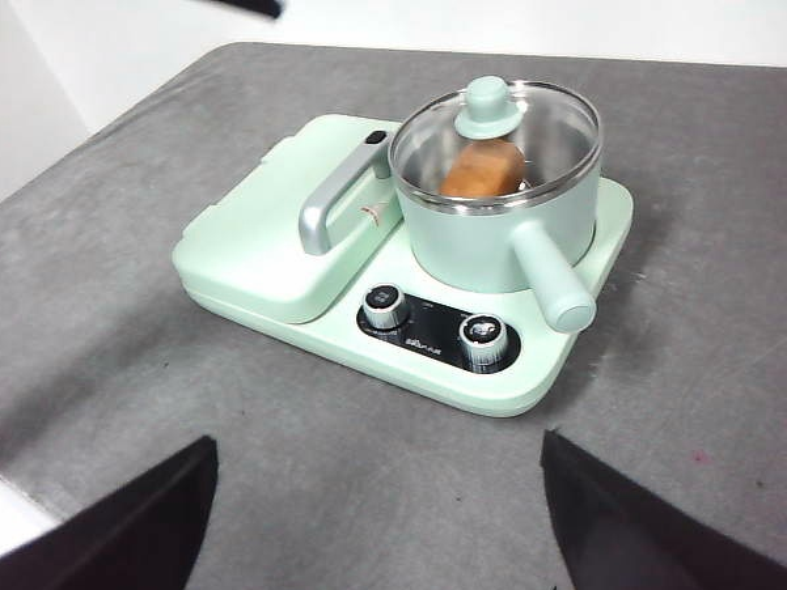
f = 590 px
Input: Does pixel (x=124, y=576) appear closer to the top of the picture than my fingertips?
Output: No.
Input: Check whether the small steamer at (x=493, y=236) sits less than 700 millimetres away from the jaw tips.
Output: yes
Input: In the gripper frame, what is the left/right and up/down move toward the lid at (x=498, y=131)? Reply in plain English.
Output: The in-plane displacement between the gripper axis and the lid at (x=498, y=131) amounts to 86 millimetres right and 40 millimetres up.
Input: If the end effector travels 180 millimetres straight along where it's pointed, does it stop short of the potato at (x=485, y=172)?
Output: yes
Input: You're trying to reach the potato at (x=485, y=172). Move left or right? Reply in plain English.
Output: To reach the potato at (x=485, y=172), the hand has to go right.
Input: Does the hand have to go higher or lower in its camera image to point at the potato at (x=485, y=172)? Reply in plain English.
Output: The gripper, to aim squarely at the potato at (x=485, y=172), must move in the image up.
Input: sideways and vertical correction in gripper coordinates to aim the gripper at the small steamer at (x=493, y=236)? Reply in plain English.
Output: To center the small steamer at (x=493, y=236) on the tool axis, the gripper moves 81 millimetres right and 29 millimetres down.
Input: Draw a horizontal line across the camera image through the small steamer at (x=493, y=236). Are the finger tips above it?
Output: No.
